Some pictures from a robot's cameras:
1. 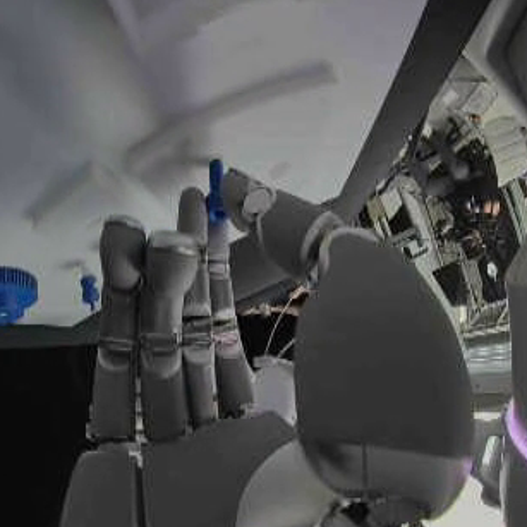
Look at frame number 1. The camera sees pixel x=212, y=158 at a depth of 124 mm.
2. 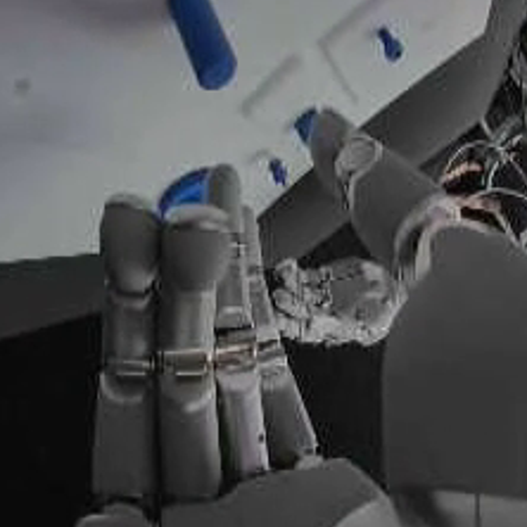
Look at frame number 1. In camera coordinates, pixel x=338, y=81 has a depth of 108 mm.
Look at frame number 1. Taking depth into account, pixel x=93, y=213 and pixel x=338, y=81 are 151 mm apart.
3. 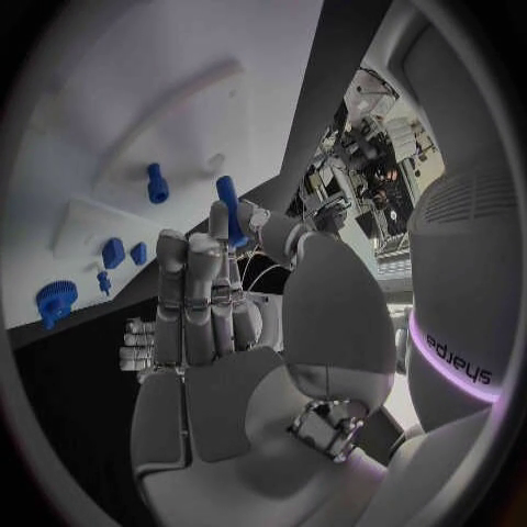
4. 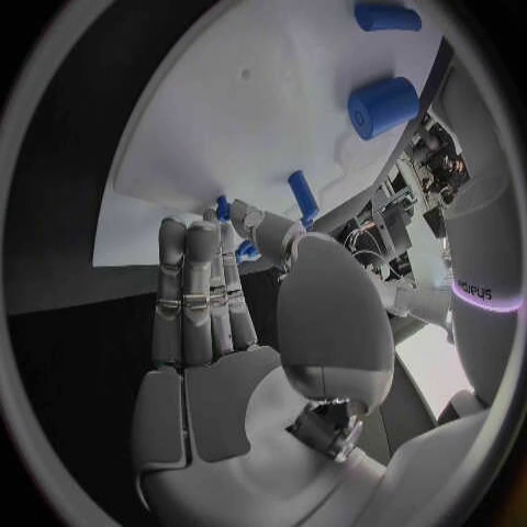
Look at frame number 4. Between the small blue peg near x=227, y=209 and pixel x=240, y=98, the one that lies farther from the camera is the small blue peg near x=227, y=209.
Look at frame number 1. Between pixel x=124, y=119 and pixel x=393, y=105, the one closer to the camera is pixel x=124, y=119.
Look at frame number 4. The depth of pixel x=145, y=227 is 109 mm.
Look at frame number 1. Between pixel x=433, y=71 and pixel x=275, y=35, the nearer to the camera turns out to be pixel x=275, y=35.
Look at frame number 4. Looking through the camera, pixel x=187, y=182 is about 84 mm away.
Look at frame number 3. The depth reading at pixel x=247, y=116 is 88 mm.
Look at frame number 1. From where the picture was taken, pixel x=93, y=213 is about 115 mm away.
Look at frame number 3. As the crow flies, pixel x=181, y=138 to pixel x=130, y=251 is 127 mm.
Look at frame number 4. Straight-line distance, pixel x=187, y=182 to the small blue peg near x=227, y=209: 35 mm.
